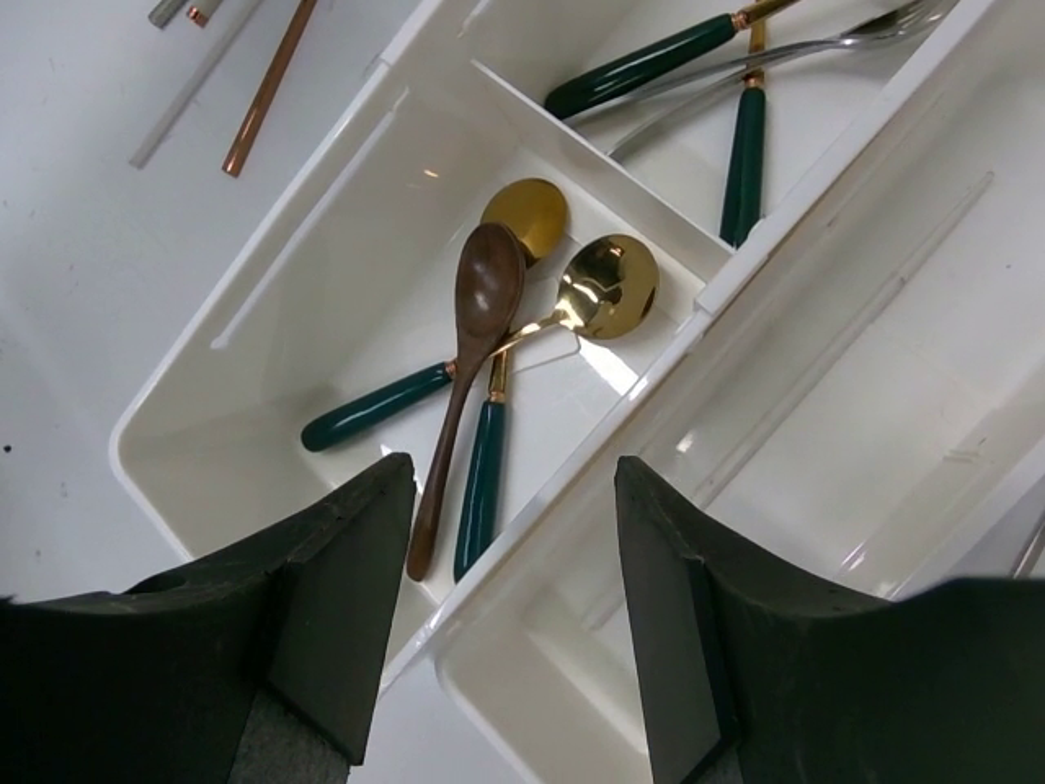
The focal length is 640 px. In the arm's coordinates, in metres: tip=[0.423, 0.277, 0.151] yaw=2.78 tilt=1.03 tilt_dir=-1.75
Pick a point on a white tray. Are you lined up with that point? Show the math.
White tray: pixel (854, 417)
Going straight down, the gripper lands at: (559, 470)
Error right in the image ≈ 0.095 m
Error up in the image ≈ 0.021 m
Image right, in the arm's axes = (cos(yaw), sin(yaw)) = (cos(2.78), sin(2.78)) = (-0.935, 0.354)
Image up, in the arm's axes = (-sin(yaw), cos(yaw)) = (-0.354, -0.935)
Move = error right · image right + error up · image up = 0.095 · (-0.935, 0.354) + 0.021 · (-0.354, -0.935) = (-0.096, 0.014) m
Target = tip + move = (0.423, 0.277) + (-0.096, 0.014) = (0.327, 0.291) m
Distance to move = √((-0.096)² + 0.014²) = 0.097 m
Lined up (within 0.02 m)? 0.097 ≥ 0.02, so no
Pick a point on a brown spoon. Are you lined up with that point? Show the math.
Brown spoon: pixel (492, 268)
Going straight down, the gripper lands at: (559, 470)
Error right in the image ≈ -0.043 m
Error up in the image ≈ 0.082 m
Image right, in the arm's axes = (cos(yaw), sin(yaw)) = (cos(2.78), sin(2.78)) = (-0.935, 0.354)
Image up, in the arm's axes = (-sin(yaw), cos(yaw)) = (-0.354, -0.935)
Move = error right · image right + error up · image up = -0.043 · (-0.935, 0.354) + 0.082 · (-0.354, -0.935) = (0.011, -0.092) m
Target = tip + move = (0.423, 0.277) + (0.011, -0.092) = (0.434, 0.185) m
Distance to move = √(0.011² + (-0.092)²) = 0.093 m
Lined up (within 0.02 m)? 0.093 ≥ 0.02, so no
